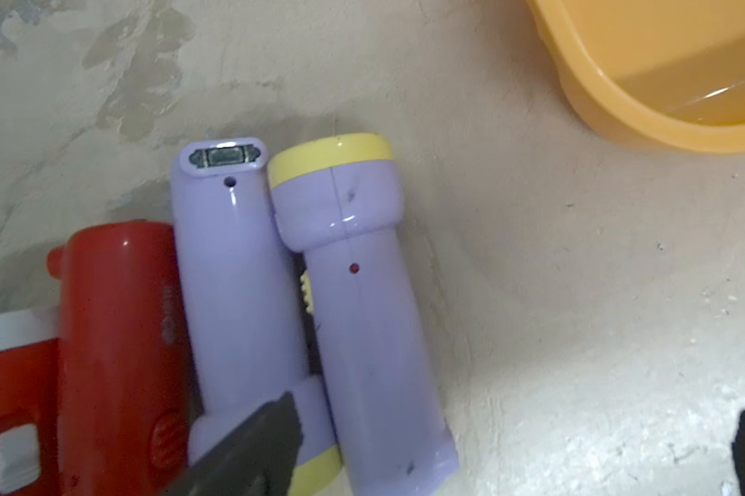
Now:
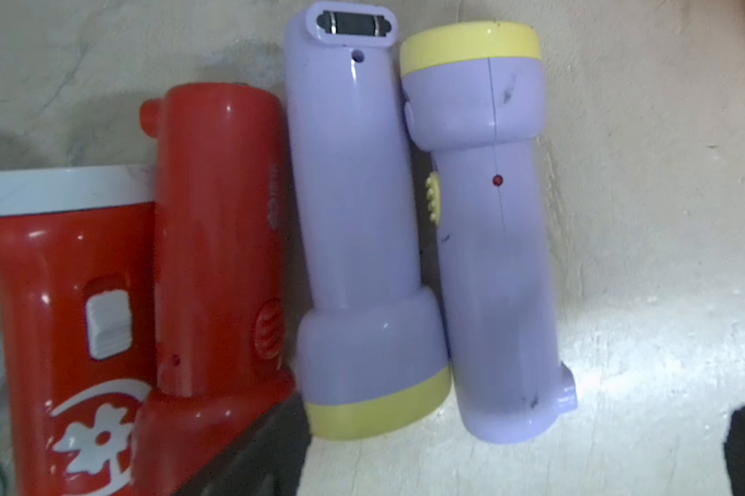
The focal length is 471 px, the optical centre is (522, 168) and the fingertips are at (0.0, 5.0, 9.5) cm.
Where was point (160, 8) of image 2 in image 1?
[76, 165]
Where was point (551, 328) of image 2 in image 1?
[426, 394]
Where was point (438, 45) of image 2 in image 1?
[290, 162]
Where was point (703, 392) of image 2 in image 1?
[595, 436]
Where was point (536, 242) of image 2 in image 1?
[402, 316]
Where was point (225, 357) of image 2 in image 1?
[122, 471]
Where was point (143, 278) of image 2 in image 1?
[48, 410]
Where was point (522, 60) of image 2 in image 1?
[366, 163]
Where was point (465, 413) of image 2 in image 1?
[356, 492]
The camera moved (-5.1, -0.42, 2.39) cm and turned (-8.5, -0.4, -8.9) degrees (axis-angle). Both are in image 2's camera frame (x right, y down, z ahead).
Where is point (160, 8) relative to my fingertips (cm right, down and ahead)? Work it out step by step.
In image 1: (76, 165)
Lens distortion: small
Without the rotation = (76, 165) rotated by (8.5, 0.4, 8.9) degrees = (83, 25)
Parallax in x = 83 - 160 = -77 px
Pixels from centre = 83 - 522 = -439 px
Depth = (focal length × move right - pixels from centre × move ahead) / parallax = (471 × (-5.1) - (-439) × 2.39) / (-77) = (-2402.1 - (-1049.21)) / (-77) = -1352.89 / (-77) = 17.6 cm
Right of the camera ≈ -13.6 cm
Down from the camera ≈ -5.6 cm
Offset = (right, down, depth) - fingertips = (-13.6, -5.6, 17.6) - (0.0, 5.0, 9.5) = (-13.6, -10.6, 8.1) cm
If I closed now, would that point be between the fingertips? no
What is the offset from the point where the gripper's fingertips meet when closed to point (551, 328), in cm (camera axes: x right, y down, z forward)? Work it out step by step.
In image 1: (426, 394)
Lens distortion: small
Without the rotation = (426, 394) rotated by (8.5, 0.4, 8.9) degrees = (408, 297)
Parallax in x = 408 - 551 = -143 px
Pixels from centre = 408 - 522 = -114 px
Depth = (focal length × move right - pixels from centre × move ahead) / parallax = (471 × (-5.1) - (-114) × 2.39) / (-143) = (-2402.1 - (-272.46)) / (-143) = -2129.64 / (-143) = 14.9 cm
Right of the camera ≈ 0.9 cm
Down from the camera ≈ 4.8 cm
Offset = (right, down, depth) - fingertips = (0.9, 4.8, 14.9) - (0.0, 5.0, 9.5) = (0.9, -0.2, 5.4) cm
If I closed now, would that point be between the fingertips? no
